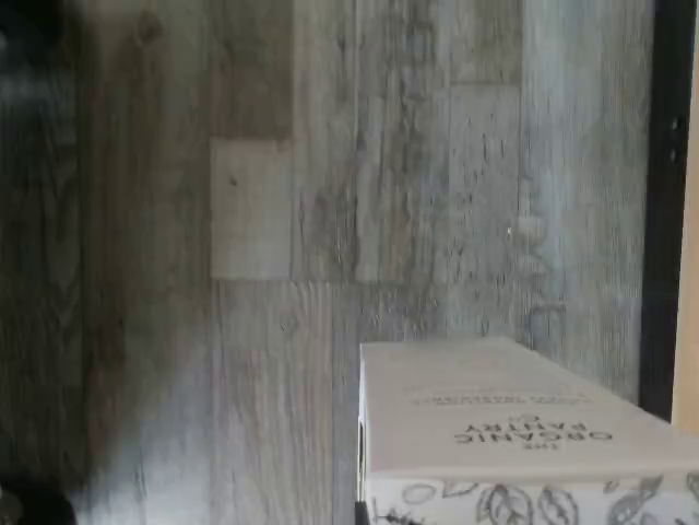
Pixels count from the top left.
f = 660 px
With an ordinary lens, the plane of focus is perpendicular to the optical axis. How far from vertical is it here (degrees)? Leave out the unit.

87

